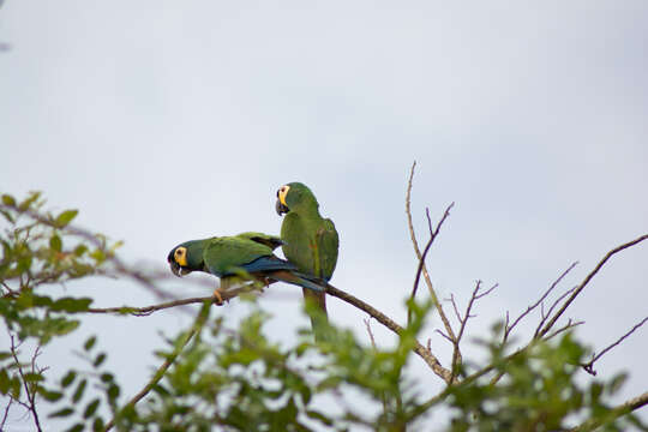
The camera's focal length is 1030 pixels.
open gripper how much for the bare tree branch located at [420, 256], in meters? Return JSON. -> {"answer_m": 0.01}
Estimate how far from the lens the green macaw located at [238, 262] is. (Unit: meters) Return JSON. -> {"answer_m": 2.49}
Estimate, in the real 3D scene, the distance from the green macaw located at [238, 262] to the bare tree branch located at [420, 256]. (Unit: meters) Return JSON. -> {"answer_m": 0.65}
